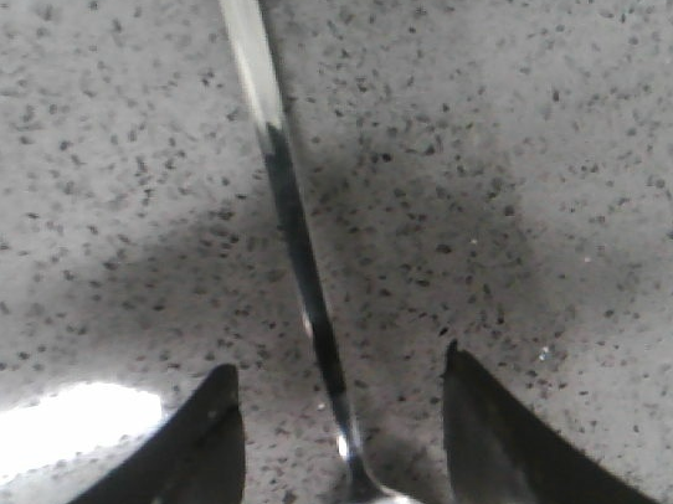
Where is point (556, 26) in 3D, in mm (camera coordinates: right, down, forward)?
(55, -56, 152)

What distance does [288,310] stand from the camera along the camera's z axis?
0.490 feet

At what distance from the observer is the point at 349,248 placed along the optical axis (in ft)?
0.49

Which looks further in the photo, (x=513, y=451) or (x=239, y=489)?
(x=239, y=489)

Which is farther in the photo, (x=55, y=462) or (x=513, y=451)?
(x=55, y=462)

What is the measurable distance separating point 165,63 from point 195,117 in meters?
0.01

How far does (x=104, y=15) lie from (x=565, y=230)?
0.401ft

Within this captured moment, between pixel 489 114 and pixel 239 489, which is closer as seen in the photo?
pixel 239 489

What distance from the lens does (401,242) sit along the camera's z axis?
0.15 meters

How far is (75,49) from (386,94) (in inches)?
2.83

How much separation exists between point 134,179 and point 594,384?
0.416 ft

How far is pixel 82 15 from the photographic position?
0.14m

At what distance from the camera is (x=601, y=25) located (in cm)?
15.4

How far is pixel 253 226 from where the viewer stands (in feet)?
0.48

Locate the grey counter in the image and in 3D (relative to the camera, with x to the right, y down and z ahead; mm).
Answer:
[535, 140], at (50, -28, 154)

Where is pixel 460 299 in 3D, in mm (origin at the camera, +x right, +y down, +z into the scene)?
(31, 12, 155)

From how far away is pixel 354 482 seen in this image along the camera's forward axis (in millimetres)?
155

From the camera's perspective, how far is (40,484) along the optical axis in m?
0.14
